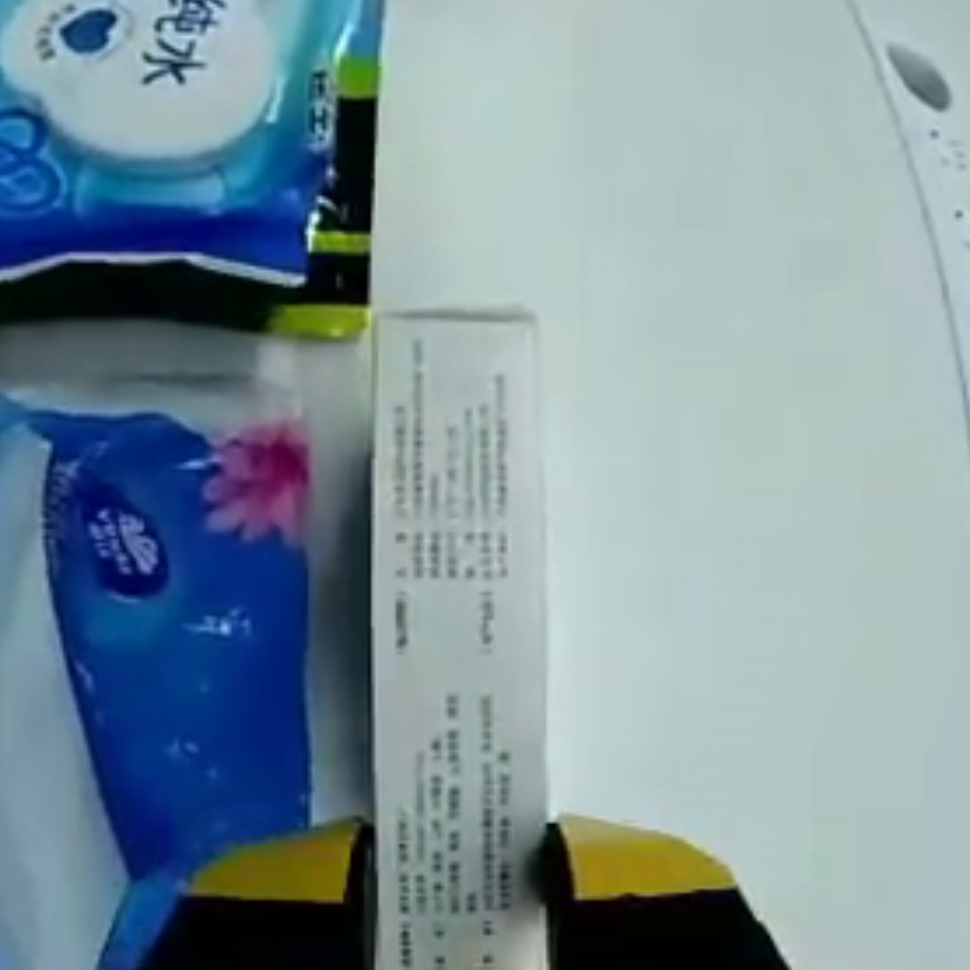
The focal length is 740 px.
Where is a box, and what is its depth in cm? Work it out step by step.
Pixel: (460, 583)
Edge pixels: (372, 662), (543, 660)
Size in the image = sqrt((543 - 372)^2 + (662 - 660)^2) = 171 px
Real size ≈ 2.7 cm
Depth = focal length * real size / size in the image = 740 * 2.7 / 171 = 11.7 cm
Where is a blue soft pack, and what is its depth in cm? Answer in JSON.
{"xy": [124, 96], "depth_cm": 13.5}
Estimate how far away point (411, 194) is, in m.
0.191
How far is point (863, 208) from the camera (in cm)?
22.6
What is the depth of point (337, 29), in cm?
15.2
